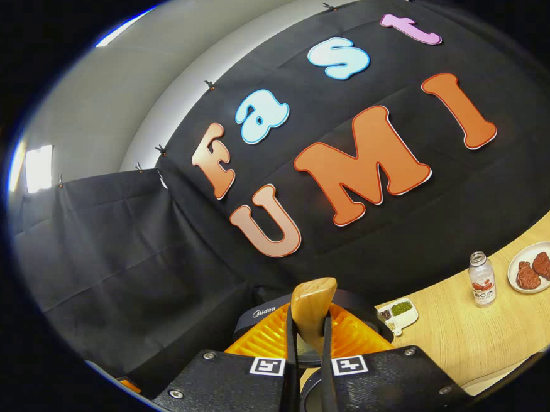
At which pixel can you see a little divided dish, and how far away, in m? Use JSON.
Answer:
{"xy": [398, 313], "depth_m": 0.485}

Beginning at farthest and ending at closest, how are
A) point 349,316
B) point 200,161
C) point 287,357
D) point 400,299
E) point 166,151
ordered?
point 166,151 > point 200,161 > point 400,299 > point 349,316 > point 287,357

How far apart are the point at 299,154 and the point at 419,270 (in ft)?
2.089

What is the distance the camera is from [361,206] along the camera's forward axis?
23.68 inches

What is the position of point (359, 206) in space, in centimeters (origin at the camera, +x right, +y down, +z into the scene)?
(27.1, 0.2, 60.4)

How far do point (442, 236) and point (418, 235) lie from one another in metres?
0.092

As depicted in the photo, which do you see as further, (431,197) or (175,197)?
(175,197)

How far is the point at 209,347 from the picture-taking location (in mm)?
605

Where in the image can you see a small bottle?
[481, 279]

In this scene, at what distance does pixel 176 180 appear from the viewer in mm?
1081

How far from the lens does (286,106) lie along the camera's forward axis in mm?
653

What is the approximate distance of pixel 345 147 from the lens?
0.580 metres

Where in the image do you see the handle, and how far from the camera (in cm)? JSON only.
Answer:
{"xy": [312, 309], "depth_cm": 10.4}

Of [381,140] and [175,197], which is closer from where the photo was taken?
[381,140]

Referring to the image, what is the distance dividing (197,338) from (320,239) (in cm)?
70.0

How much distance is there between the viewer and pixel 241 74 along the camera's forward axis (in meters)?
0.723

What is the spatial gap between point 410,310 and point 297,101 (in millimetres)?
905

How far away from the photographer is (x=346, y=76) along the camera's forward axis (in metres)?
0.512

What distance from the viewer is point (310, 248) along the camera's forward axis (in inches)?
29.36

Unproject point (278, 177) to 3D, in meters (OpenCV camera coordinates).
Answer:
(0.012, -0.118, 0.729)
